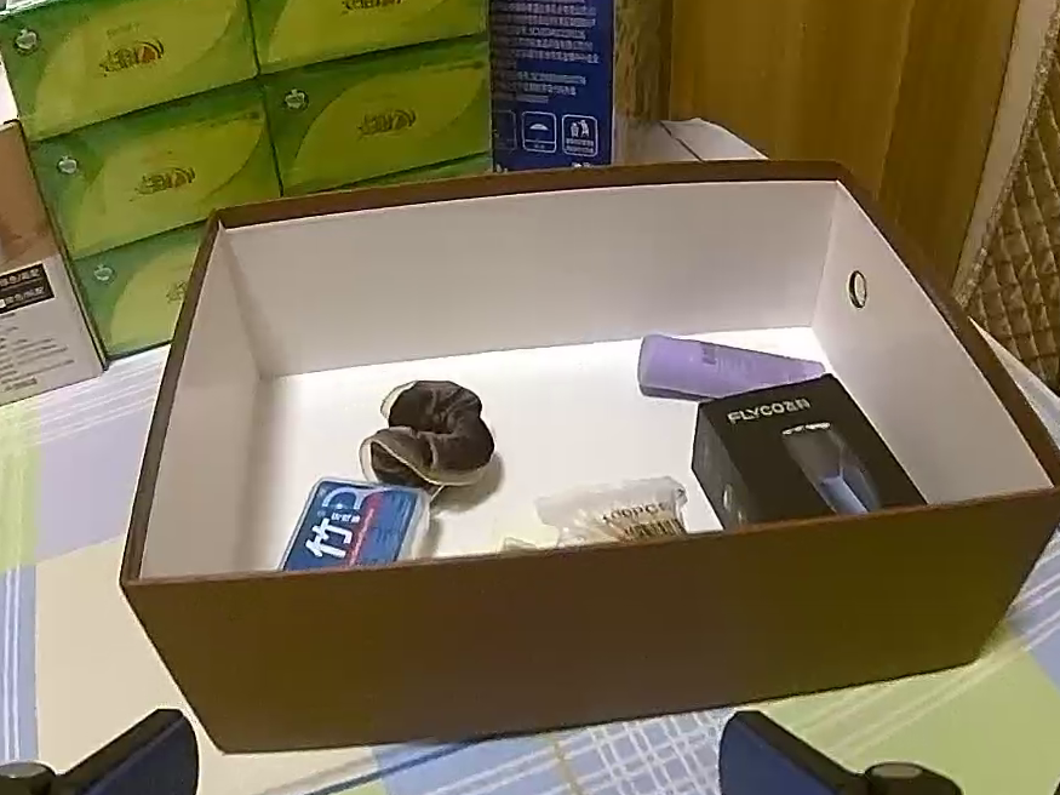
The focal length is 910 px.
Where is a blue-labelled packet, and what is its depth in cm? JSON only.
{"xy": [357, 527], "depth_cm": 39.4}
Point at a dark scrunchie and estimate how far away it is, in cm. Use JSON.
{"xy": [436, 449], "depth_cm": 41.7}
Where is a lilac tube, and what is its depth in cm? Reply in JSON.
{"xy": [721, 366], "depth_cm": 46.2}
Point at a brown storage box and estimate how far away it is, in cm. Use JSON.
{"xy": [600, 630], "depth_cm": 30.2}
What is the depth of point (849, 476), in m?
0.378
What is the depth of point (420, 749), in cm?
35.9
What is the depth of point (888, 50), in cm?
74.8
